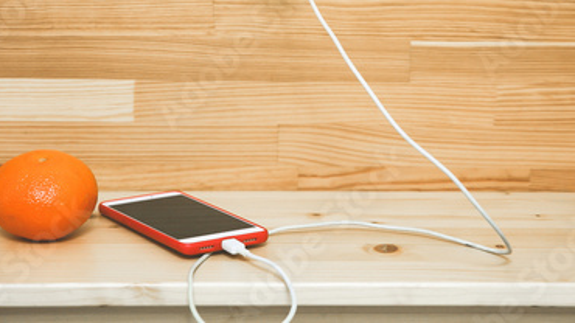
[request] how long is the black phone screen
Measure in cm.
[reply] Roughly 10.8 centimetres at its longest.
